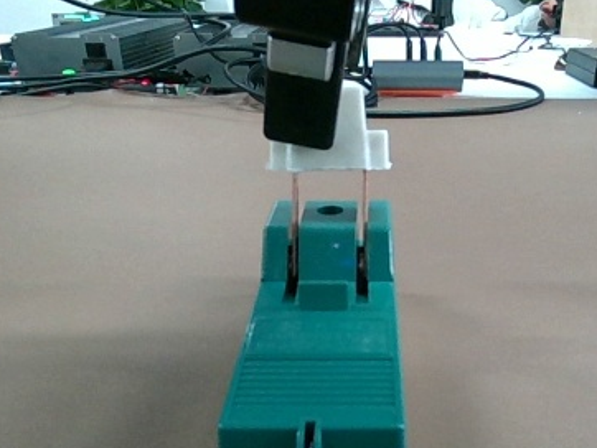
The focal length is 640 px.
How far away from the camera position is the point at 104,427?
18.9 centimetres

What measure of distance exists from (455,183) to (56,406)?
0.262 m

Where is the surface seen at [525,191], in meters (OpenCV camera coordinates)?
(0.132, -0.019, 0.364)

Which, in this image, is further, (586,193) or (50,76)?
(50,76)

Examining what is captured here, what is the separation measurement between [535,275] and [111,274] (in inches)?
7.24

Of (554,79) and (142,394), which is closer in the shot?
(142,394)

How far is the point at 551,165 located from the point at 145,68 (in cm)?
43.7

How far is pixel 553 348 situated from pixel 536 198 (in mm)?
158

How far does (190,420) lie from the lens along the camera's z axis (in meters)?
0.189

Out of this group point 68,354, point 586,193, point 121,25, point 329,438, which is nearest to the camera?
point 329,438

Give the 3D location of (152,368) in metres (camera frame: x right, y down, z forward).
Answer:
(-0.049, 0.049, 0.218)

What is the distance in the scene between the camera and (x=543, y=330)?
0.729ft

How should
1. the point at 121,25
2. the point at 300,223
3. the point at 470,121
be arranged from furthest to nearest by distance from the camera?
the point at 121,25 → the point at 470,121 → the point at 300,223

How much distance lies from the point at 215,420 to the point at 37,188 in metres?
0.269

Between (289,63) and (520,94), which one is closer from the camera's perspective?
(289,63)

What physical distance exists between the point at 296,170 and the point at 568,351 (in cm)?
11.1

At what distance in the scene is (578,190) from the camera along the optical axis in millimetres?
363

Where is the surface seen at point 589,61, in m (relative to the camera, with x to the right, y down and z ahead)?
(0.331, -0.186, 0.713)

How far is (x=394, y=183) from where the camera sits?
15.27 inches

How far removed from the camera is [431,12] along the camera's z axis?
1241 millimetres

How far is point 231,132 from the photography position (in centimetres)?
52.3

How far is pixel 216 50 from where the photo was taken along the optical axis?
668mm

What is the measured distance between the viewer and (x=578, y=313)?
23.2cm
